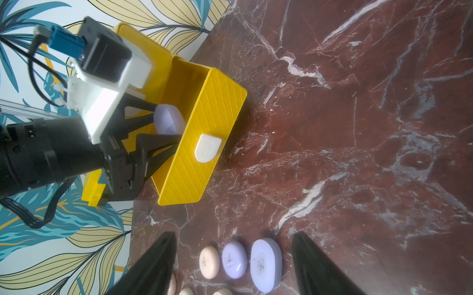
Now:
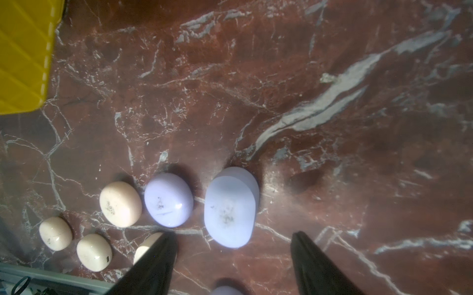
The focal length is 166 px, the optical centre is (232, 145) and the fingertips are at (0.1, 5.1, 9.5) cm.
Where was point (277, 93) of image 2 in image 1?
[285, 197]
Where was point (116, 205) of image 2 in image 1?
[207, 260]
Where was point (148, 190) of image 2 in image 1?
[224, 249]
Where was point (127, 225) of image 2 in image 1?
[210, 278]
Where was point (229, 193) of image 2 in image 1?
[262, 249]
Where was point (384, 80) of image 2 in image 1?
[329, 192]
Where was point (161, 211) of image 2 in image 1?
[229, 264]
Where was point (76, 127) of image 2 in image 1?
[197, 213]
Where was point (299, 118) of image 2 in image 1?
[297, 210]
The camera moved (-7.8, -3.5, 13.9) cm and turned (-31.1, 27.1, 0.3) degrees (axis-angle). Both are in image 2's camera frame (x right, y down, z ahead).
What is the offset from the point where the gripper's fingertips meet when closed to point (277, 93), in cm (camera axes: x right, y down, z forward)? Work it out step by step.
In image 1: (285, 197)
Lens distortion: small
Corrected for the turn = (285, 197) rotated by (31.1, -27.1, -0.3) degrees = (202, 103)
Parallax in x = 202 - 277 = -75 px
Pixels from centre = 202 - 232 = -30 px
Depth = (focal length * move right - pixels from centre * move ahead) / parallax = (166 * (-7.8) - (-30) * 13.9) / (-75) = (-1294.8 - (-417)) / (-75) = -877.8 / (-75) = 11.7 cm
Right of the camera: about 3.1 cm
Down from the camera: about -3.4 cm
Offset = (right, down, depth) - fingertips = (3.1, -3.4, 11.7) - (0.1, 5.1, 9.5) = (3.0, -8.5, 2.2) cm
Is that point where the fingertips would close? no
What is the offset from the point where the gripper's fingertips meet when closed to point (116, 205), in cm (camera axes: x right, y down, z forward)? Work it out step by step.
In image 1: (207, 260)
Lens distortion: small, but non-square pixels can throw off triangulation
Depth: about 17.4 cm
Right of the camera: about -12.2 cm
Down from the camera: about 6.0 cm
Offset = (right, down, depth) - fingertips = (-12.2, 6.0, 17.4) - (0.1, 5.1, 9.5) = (-12.3, 0.9, 7.9) cm
Is that point where the fingertips would close? no
